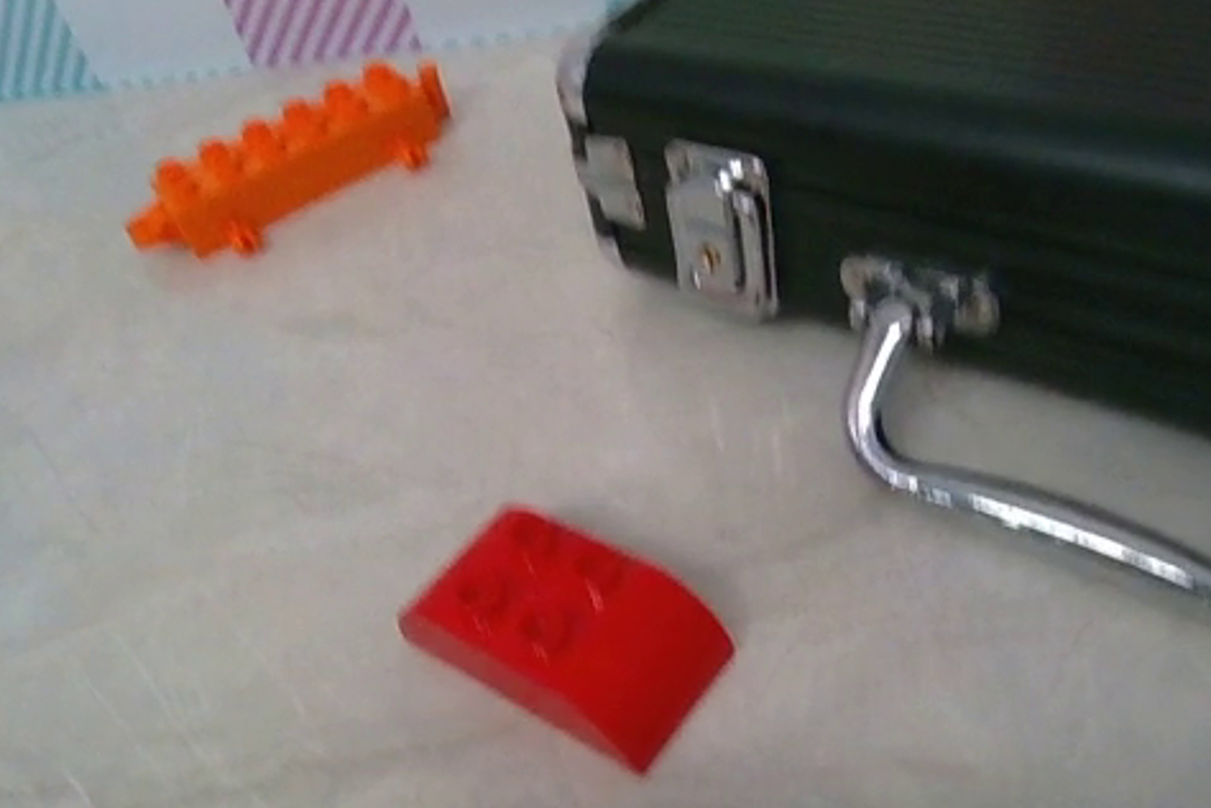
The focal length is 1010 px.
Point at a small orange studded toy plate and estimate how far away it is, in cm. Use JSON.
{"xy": [371, 121], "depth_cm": 34.4}
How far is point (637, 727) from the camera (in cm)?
18.1
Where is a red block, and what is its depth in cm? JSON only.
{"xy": [576, 627], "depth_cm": 18.4}
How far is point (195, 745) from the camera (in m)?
0.208
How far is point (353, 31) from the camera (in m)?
0.440
